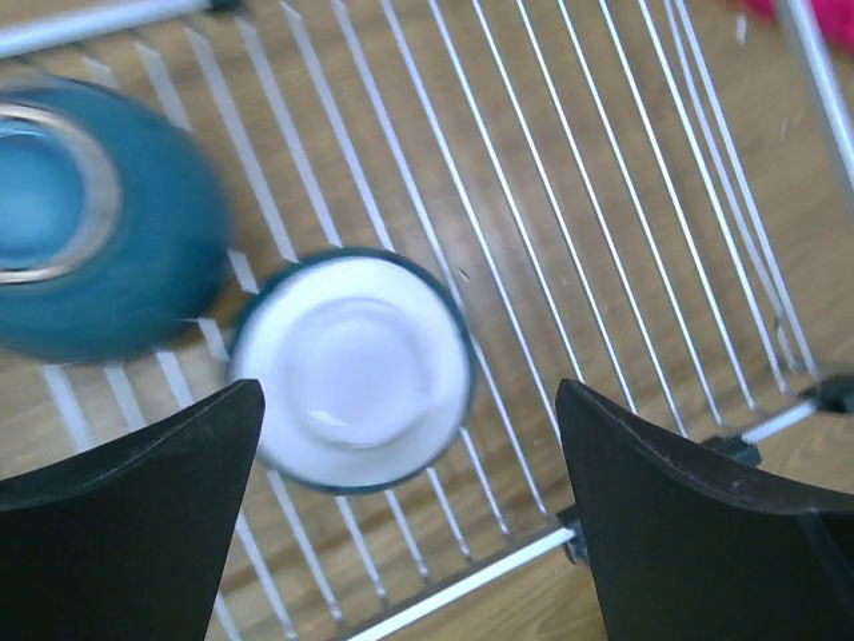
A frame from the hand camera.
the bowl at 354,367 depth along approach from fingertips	0.038 meters
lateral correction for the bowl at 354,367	left by 0.024 meters
